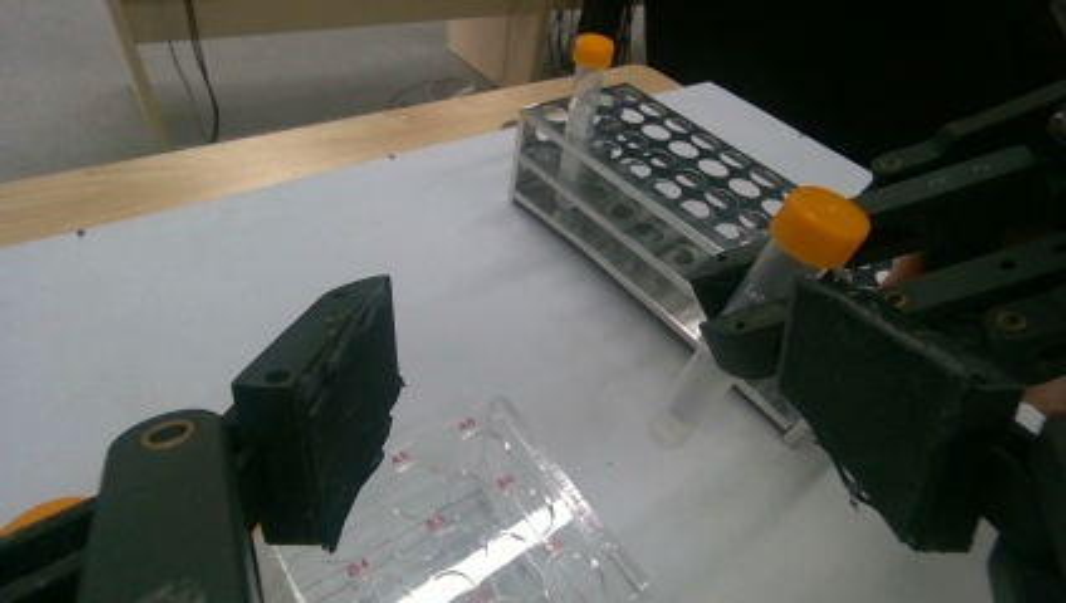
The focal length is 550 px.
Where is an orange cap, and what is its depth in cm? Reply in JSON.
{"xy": [820, 224], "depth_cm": 13.0}
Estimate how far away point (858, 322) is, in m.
0.08
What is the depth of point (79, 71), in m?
1.78
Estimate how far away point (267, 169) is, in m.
0.42
